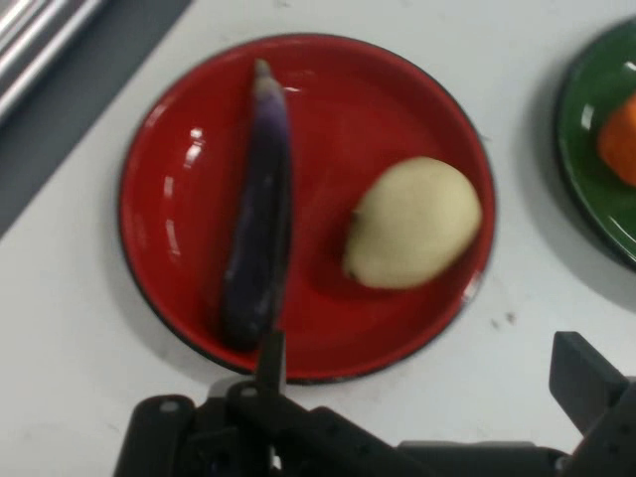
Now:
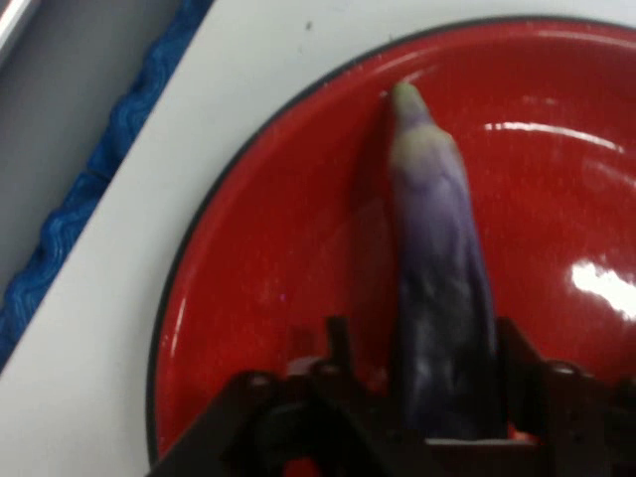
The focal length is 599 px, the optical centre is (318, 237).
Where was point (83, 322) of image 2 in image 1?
[90, 155]
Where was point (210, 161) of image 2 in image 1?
[169, 84]
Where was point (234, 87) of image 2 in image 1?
[188, 51]
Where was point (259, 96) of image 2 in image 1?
[200, 56]
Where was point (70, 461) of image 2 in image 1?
[72, 221]
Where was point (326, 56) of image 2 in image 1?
[238, 40]
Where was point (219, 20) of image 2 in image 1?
[185, 18]
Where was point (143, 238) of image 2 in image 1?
[128, 118]
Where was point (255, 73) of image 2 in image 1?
[200, 45]
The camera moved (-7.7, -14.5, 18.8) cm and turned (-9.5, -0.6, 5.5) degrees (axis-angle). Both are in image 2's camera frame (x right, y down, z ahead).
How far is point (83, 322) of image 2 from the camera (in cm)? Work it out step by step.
Match in image 1: (90, 155)
Lens distortion: small
With the camera's turn undone = (90, 155) rotated by (9.5, 0.6, -5.5) degrees = (78, 74)
Shift in y = 74 − 322 = -248 px
Pixels from centre = 74 − 237 = -163 px
Depth = (focal length × move down − pixels from centre × move ahead) / shift = (599 × (-14.5) − (-163) × 18.8) / (-248) = (-8685.5 − (-3064.4)) / (-248) = -5621.1 / (-248) = 22.7 cm
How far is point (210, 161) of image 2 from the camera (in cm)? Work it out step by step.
Match in image 1: (169, 84)
Lens distortion: small
With the camera's turn undone = (169, 84) rotated by (9.5, 0.6, -5.5) degrees = (148, -11)
Shift in y = -11 − 161 = -172 px
Pixels from centre = -11 − 237 = -248 px
Depth = (focal length × move down − pixels from centre × move ahead) / shift = (599 × (-14.5) − (-248) × 18.8) / (-172) = (-8685.5 − (-4662.4)) / (-172) = -4023.1 / (-172) = 23.4 cm
